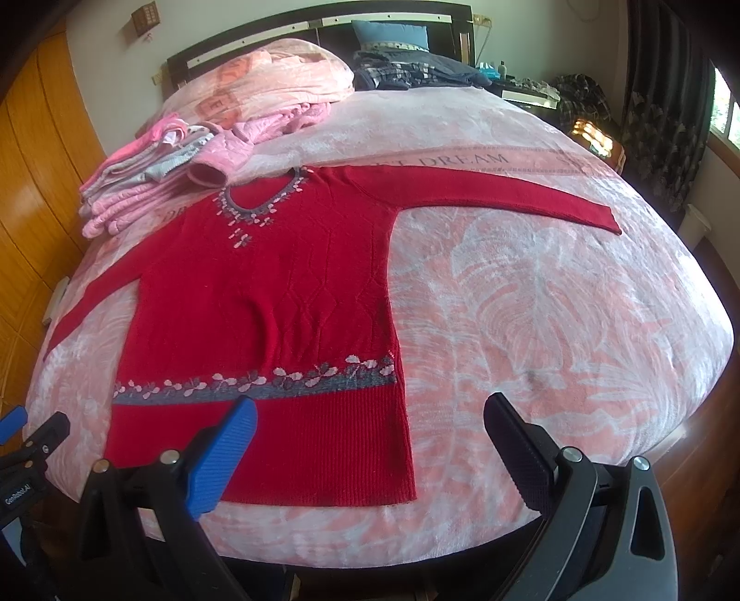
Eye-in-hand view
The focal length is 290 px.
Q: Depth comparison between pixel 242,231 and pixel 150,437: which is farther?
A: Pixel 242,231.
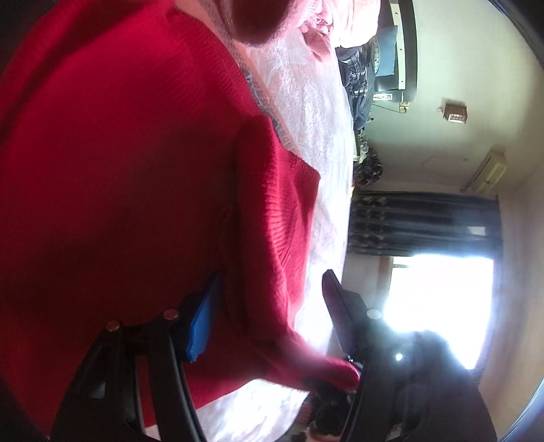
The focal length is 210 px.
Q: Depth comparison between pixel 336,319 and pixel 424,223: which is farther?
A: Pixel 424,223.
